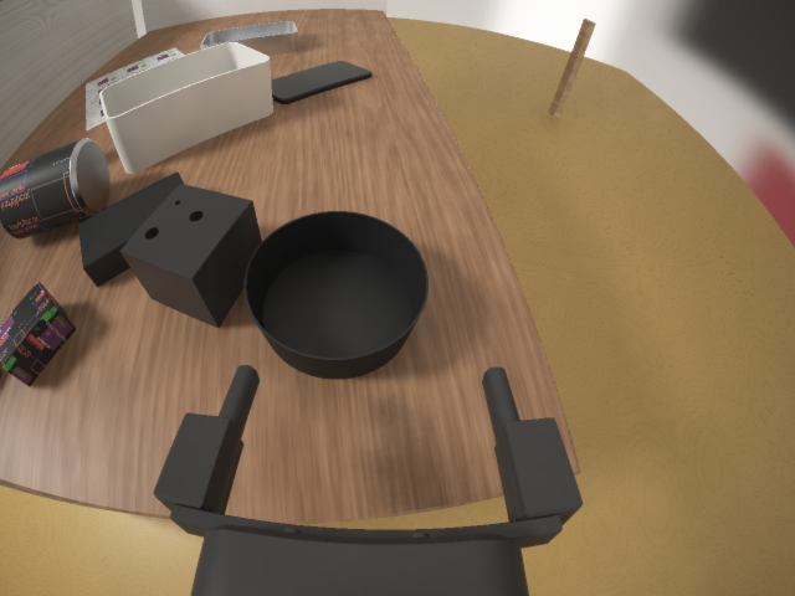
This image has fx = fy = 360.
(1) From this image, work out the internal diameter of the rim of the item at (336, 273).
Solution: Around 4.1 inches.
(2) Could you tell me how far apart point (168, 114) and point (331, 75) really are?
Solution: Around 9.6 inches.
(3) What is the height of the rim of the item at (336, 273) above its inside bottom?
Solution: Around 1.3 inches.
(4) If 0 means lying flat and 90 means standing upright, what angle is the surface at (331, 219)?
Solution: Around 83°.
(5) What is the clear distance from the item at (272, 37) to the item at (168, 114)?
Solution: Around 5.2 inches.
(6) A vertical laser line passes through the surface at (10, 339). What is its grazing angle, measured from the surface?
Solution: Around 90°.
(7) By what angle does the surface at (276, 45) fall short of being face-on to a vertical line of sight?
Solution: Around 90°.
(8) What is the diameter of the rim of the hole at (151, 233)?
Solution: Around 0.4 inches.
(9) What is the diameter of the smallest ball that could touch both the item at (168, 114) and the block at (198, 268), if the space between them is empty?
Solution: Around 5.6 inches.
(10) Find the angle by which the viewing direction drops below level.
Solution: Around 55°.
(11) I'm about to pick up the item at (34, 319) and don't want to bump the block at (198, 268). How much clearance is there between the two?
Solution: Around 2.7 inches.
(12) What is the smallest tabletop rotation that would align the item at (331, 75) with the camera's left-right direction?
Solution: Around 48°.
